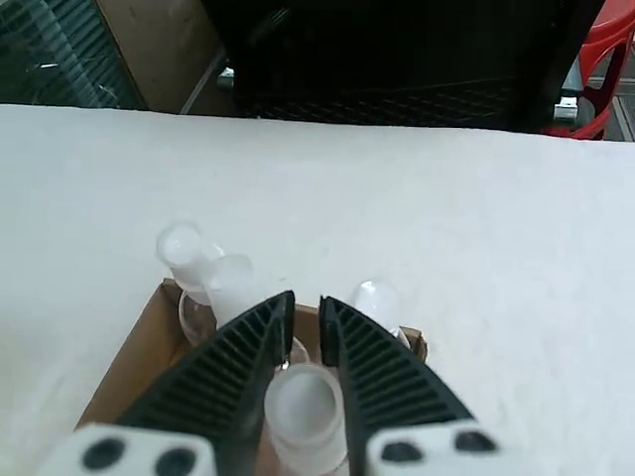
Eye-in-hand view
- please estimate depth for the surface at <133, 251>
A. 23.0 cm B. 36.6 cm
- B. 36.6 cm
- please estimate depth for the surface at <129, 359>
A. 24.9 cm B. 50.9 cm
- A. 24.9 cm
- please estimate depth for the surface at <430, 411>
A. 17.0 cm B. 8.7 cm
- B. 8.7 cm
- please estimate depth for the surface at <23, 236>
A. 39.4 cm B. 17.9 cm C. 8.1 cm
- A. 39.4 cm
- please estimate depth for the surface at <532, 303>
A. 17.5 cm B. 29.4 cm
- B. 29.4 cm
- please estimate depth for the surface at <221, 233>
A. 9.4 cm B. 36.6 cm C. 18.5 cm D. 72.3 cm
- B. 36.6 cm
